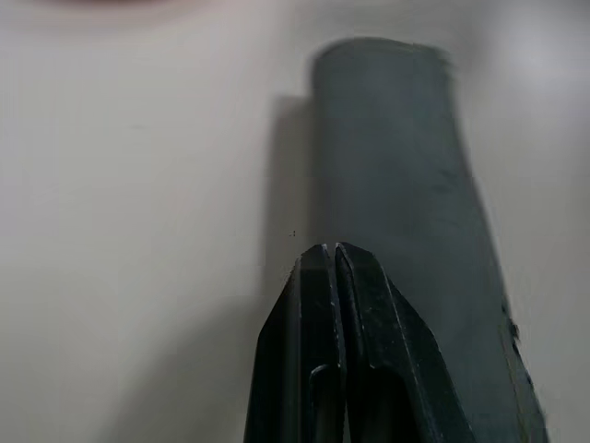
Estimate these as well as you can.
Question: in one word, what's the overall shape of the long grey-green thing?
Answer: oblong

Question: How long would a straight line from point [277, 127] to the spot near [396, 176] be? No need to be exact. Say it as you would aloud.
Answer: sixty-four millimetres

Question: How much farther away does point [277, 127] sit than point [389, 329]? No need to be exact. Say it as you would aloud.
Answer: ninety-four millimetres

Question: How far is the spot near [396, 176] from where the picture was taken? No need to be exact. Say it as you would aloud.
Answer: one hundred fifteen millimetres

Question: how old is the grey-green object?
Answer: can't tell from the photo

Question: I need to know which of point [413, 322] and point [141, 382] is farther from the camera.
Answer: point [141, 382]

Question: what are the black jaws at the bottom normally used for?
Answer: gripping and picking things up

